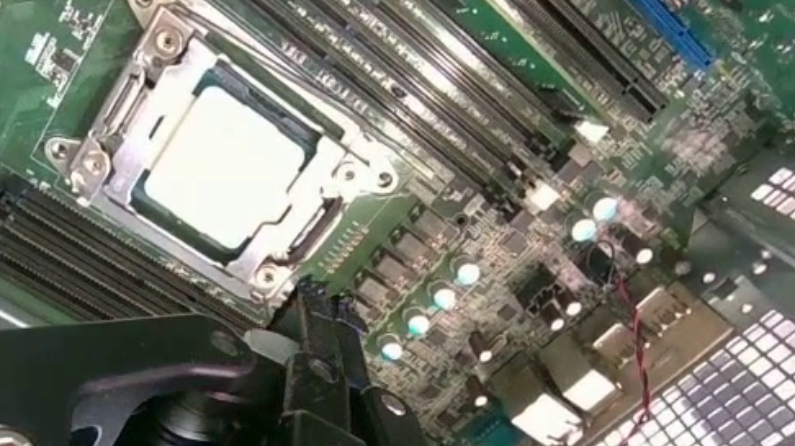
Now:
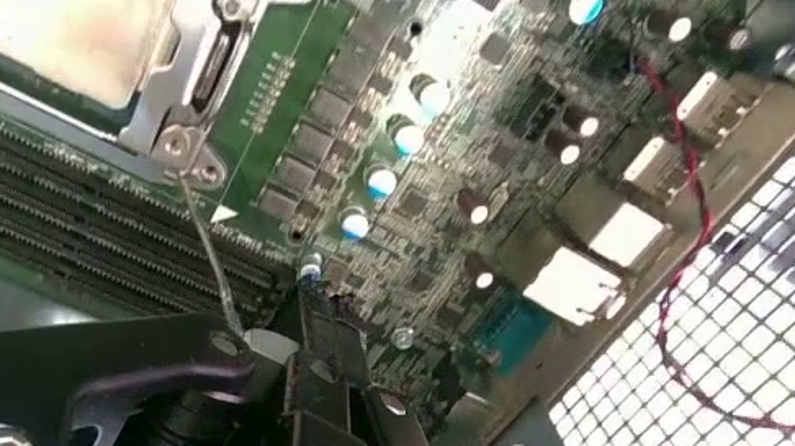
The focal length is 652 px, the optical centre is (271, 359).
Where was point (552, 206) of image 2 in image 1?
[536, 351]
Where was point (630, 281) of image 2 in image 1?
[587, 421]
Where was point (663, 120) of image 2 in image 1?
[625, 312]
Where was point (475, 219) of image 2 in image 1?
[483, 358]
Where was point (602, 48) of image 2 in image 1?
[590, 255]
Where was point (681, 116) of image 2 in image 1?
[638, 313]
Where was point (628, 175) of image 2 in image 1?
[596, 345]
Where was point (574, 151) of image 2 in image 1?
[561, 322]
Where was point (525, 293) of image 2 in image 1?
[513, 421]
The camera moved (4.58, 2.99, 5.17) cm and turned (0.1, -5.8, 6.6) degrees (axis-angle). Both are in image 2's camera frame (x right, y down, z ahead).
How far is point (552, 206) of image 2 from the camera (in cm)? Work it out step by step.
Match in image 1: (536, 351)
Lens distortion: small
Without the rotation = (536, 351) rotated by (-0.1, 5.8, -6.6) degrees = (614, 316)
Disparity in y = 316 - 206 = 110 px
Pixels from centre = 316 - 359 = -43 px
Depth = (focal length × move down - pixels from centre × move ahead) / disparity = (652 × 2.99 - (-43) × 5.17) / 110 = (1949.48 - (-222.31)) / 110 = 2171.79 / 110 = 19.7 cm
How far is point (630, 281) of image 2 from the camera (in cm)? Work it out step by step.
Match in image 1: (587, 421)
Lens distortion: small
Without the rotation = (587, 421) rotated by (-0.1, 5.8, -6.6) degrees = (678, 383)
Disparity in y = 383 - 281 = 102 px
Pixels from centre = 383 - 359 = 24 px
Depth = (focal length × move down - pixels from centre × move ahead) / disparity = (652 × 2.99 - 24 × 5.17) / 102 = (1949.48 - 124.08) / 102 = 1825.4 / 102 = 17.9 cm
